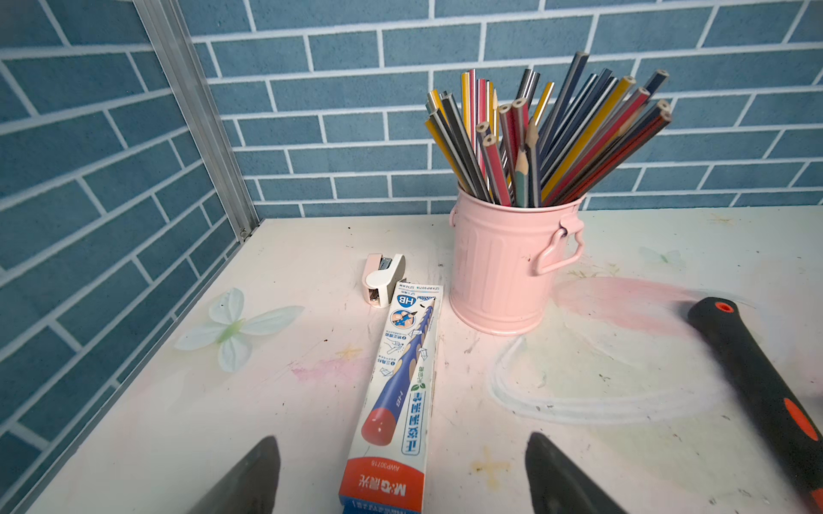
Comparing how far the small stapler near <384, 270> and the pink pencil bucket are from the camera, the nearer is the pink pencil bucket.
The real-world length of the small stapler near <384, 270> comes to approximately 5.0 centimeters.
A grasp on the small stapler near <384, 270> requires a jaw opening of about 3.4 centimeters.
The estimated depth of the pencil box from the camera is 15.8 centimeters.
